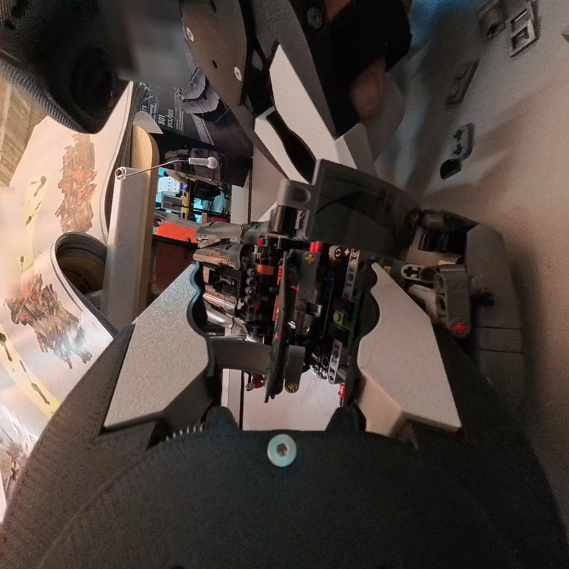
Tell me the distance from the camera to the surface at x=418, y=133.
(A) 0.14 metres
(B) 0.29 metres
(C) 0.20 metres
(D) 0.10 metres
A
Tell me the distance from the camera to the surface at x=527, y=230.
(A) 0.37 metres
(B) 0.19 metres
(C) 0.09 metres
C
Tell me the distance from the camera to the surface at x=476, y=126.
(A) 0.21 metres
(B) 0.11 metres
B
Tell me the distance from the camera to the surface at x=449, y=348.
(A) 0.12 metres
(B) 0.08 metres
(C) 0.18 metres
B
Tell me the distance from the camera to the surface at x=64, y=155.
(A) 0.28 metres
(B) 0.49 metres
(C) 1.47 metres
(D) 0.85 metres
A
